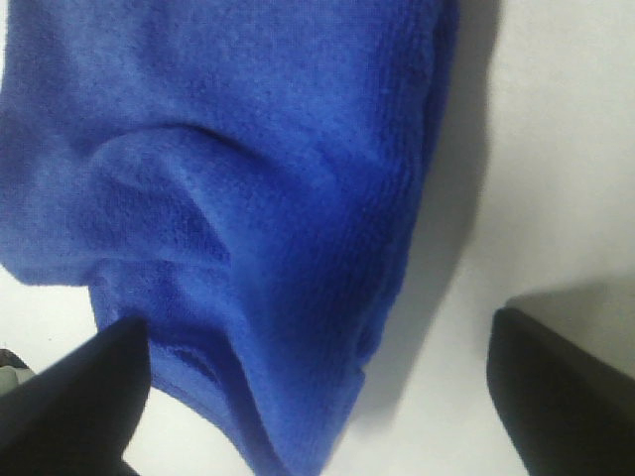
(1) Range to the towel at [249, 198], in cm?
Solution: Depth: 11.0 cm.
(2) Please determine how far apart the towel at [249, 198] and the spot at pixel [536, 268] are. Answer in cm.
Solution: About 6.5 cm.
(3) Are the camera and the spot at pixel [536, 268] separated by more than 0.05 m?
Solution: yes
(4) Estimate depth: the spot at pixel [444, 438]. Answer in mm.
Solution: Maybe 137 mm.
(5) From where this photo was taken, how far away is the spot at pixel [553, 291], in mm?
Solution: Roughly 109 mm.
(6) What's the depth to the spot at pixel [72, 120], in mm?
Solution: 136 mm, roughly.
